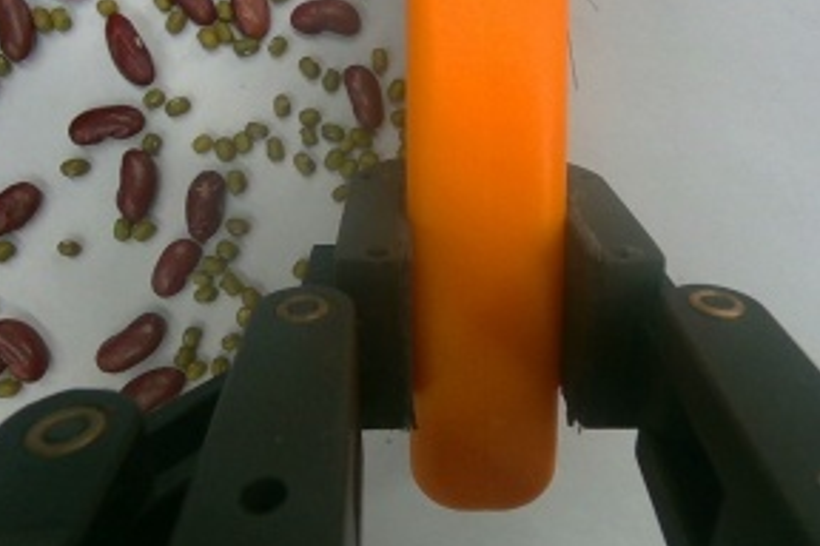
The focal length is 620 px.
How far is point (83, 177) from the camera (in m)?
0.142
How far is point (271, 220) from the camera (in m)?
0.146
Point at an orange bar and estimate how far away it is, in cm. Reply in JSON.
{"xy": [488, 12], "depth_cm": 7.8}
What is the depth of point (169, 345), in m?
0.145
